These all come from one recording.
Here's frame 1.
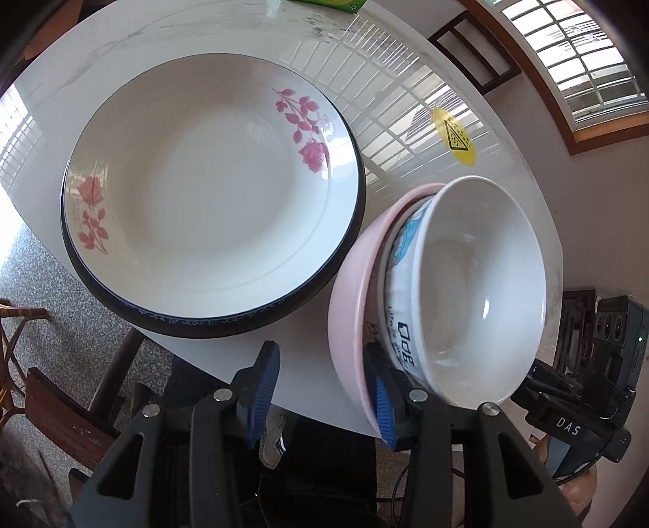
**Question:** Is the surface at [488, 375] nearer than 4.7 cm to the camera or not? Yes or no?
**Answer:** no

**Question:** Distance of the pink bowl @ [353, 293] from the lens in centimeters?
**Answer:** 9.5

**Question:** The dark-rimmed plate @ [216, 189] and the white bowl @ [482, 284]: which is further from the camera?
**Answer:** white bowl

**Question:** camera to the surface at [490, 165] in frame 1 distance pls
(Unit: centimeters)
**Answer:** 30.2

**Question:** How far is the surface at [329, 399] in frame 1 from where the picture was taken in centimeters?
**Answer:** 16.2

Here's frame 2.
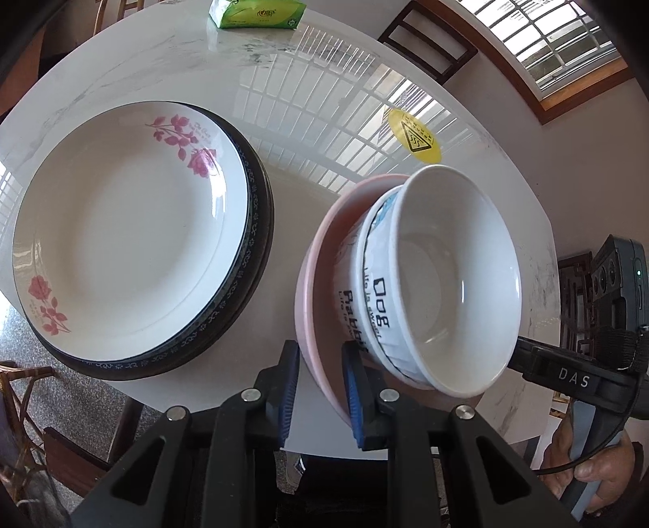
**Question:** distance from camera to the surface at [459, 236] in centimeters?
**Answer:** 13.4

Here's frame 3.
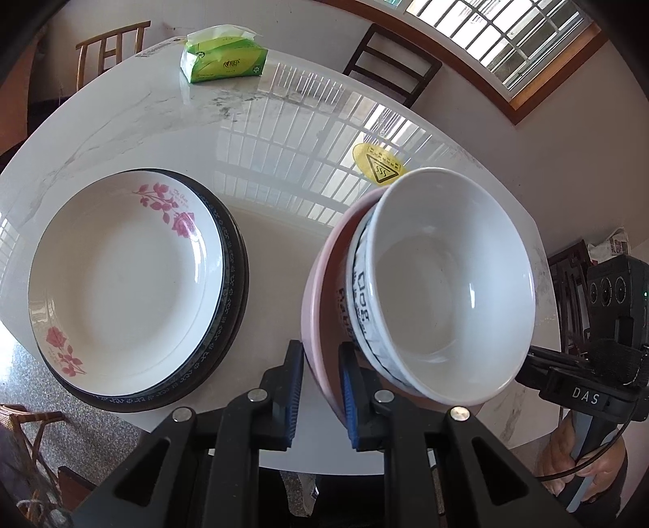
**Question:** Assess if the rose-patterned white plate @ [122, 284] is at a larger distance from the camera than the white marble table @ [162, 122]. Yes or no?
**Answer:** no

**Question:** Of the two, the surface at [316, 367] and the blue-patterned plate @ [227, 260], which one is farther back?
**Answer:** blue-patterned plate @ [227, 260]

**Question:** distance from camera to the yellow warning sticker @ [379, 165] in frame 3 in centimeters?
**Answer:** 31.7

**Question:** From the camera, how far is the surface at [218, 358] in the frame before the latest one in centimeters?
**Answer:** 14.1

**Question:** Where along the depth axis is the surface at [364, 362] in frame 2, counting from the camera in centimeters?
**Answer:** 10.2

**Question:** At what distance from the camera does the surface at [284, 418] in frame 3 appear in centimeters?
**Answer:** 6.9

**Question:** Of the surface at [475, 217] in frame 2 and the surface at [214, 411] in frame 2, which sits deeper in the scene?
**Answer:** surface at [475, 217] in frame 2

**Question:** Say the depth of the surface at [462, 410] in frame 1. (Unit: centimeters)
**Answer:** 6.8

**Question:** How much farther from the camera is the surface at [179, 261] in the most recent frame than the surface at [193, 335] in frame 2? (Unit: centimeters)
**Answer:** 5.5

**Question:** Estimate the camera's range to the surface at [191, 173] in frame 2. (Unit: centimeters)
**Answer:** 13.6

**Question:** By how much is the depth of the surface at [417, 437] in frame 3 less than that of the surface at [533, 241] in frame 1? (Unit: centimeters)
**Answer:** 5.0

